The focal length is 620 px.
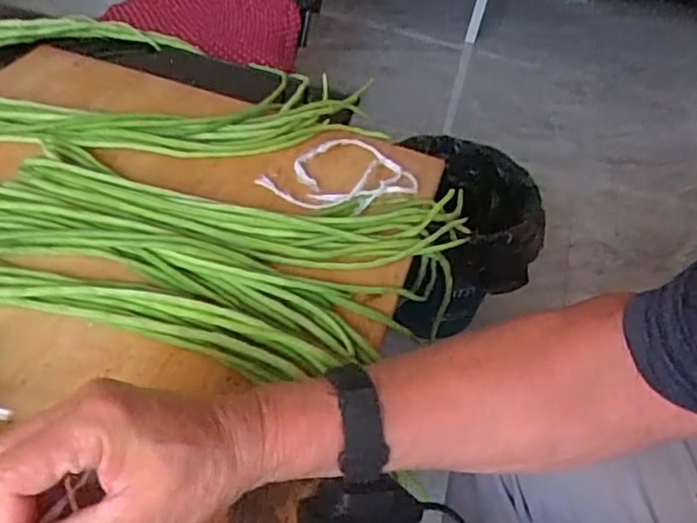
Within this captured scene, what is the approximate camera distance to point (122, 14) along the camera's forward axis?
1192 mm

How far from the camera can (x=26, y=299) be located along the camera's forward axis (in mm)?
444

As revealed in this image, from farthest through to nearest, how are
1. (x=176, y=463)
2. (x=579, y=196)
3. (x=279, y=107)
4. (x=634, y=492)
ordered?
(x=579, y=196) > (x=279, y=107) > (x=634, y=492) > (x=176, y=463)

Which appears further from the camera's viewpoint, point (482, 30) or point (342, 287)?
point (482, 30)

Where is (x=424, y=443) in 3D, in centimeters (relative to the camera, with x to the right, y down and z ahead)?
(4.2, 10.1, 34.8)

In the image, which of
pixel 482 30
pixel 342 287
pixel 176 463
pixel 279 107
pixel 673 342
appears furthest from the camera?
pixel 482 30

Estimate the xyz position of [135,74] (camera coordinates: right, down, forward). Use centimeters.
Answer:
(-24.4, -21.4, 70.4)

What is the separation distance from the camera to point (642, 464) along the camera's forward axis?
40.7 centimetres

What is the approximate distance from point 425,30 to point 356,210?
7.583ft

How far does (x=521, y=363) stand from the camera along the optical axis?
1.175 feet

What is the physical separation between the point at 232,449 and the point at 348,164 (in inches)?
15.59

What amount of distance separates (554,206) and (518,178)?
1.531 feet

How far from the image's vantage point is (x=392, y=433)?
34.4 centimetres

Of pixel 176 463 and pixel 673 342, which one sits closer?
pixel 176 463

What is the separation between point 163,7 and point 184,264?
0.885 m

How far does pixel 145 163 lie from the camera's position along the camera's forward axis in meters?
0.589

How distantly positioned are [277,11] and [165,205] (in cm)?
85.3

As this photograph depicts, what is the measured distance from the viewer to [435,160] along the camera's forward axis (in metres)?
0.672

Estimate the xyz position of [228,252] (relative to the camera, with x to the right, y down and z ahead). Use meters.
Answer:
(-0.097, -0.007, 0.499)

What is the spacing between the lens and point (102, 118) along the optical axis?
0.597m

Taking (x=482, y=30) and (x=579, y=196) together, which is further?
(x=482, y=30)

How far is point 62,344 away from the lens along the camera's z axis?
43.5 cm

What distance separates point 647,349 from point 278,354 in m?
0.229
